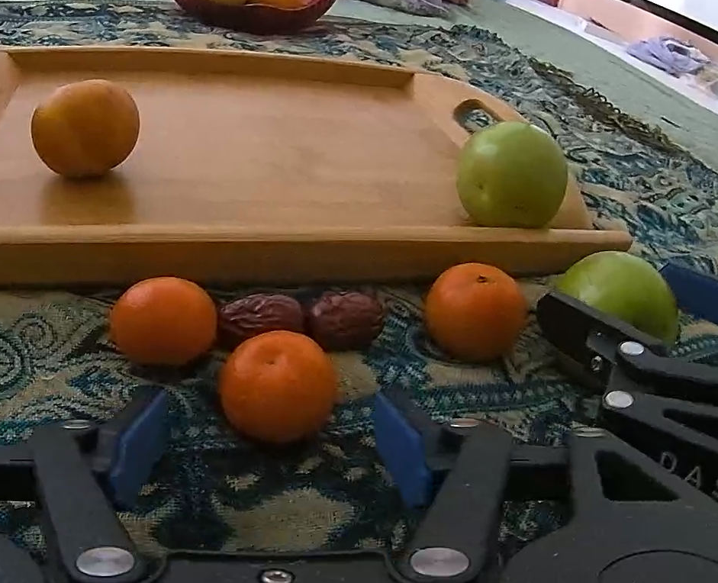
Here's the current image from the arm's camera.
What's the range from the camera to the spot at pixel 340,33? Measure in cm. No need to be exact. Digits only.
60
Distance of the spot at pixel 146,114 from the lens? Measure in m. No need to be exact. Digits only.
0.32
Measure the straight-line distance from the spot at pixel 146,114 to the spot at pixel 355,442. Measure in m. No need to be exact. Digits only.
0.24
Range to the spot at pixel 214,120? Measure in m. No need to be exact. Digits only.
0.33
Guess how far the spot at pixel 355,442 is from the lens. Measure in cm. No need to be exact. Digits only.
17
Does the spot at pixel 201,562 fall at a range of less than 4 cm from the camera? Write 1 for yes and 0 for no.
0
